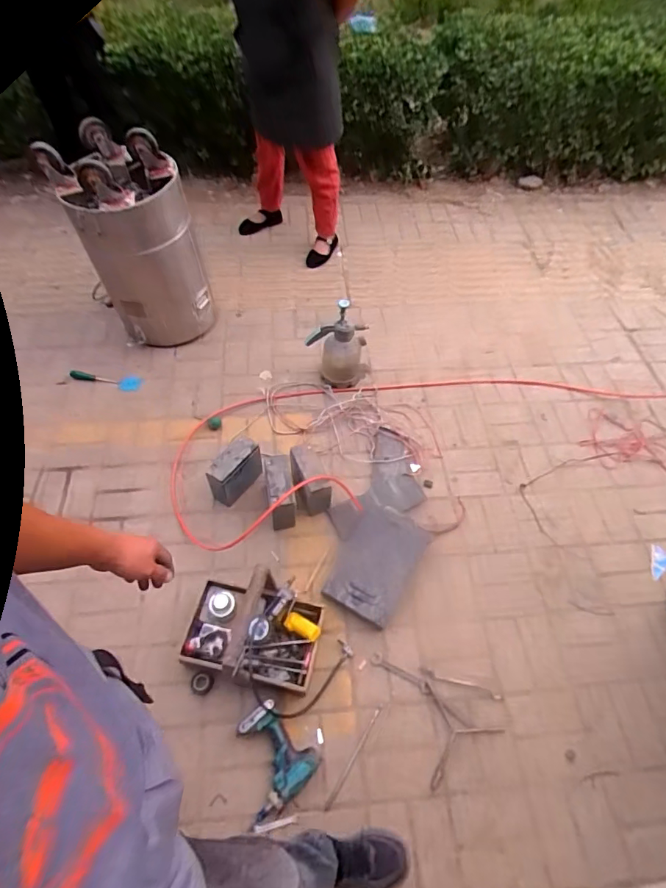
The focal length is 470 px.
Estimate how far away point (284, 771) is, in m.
1.117
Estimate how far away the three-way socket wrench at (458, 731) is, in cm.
123.8
